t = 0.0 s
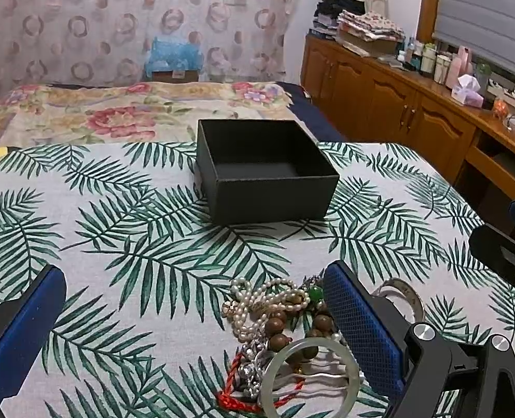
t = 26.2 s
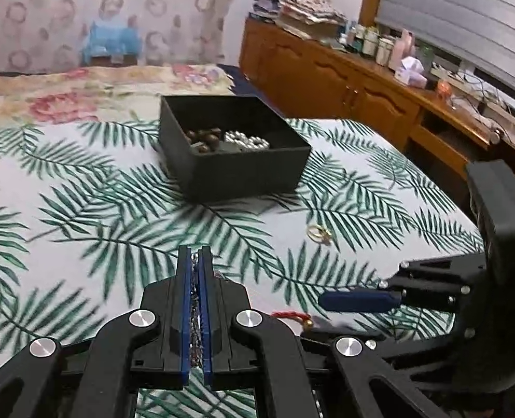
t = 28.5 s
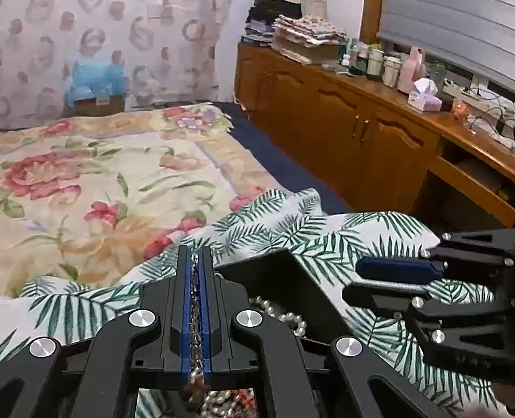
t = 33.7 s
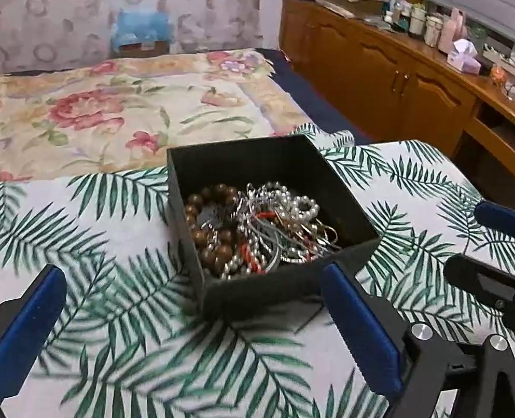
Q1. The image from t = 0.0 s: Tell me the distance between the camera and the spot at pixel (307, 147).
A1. Roughly 37.5 cm from the viewpoint.

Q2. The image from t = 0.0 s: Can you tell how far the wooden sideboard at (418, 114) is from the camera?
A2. Approximately 134.8 cm.

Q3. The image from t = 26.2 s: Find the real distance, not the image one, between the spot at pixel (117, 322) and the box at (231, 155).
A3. They're about 21.3 cm apart.

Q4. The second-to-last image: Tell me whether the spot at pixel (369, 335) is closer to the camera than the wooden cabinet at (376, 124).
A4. Yes

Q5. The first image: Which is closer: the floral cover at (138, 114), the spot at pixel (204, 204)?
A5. The spot at pixel (204, 204) sits closer.

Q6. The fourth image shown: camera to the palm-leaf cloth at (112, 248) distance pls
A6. 23.5 cm.

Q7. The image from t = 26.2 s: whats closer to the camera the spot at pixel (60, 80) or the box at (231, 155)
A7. It looks like the box at (231, 155) is nearer.

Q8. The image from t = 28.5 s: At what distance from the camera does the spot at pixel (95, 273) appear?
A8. Its depth is about 58.1 cm.

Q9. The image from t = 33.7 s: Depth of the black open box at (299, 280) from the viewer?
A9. Around 20.5 cm.

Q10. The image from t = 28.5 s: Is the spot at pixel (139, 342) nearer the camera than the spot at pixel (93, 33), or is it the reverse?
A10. The spot at pixel (139, 342) is nearer.

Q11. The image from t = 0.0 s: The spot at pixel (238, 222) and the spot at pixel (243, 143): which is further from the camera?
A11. My answer is the spot at pixel (243, 143).

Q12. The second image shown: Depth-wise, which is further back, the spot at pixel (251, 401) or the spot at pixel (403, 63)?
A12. The spot at pixel (403, 63) is more distant.

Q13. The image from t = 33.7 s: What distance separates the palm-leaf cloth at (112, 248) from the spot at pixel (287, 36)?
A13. Roughly 214.9 cm.

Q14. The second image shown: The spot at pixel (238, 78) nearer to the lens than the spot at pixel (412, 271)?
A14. No

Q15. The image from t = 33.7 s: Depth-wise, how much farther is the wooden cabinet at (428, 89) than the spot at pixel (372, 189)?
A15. Close to 81.6 cm.

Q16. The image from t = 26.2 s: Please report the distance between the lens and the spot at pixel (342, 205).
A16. The camera is 35.5 cm from the spot at pixel (342, 205).

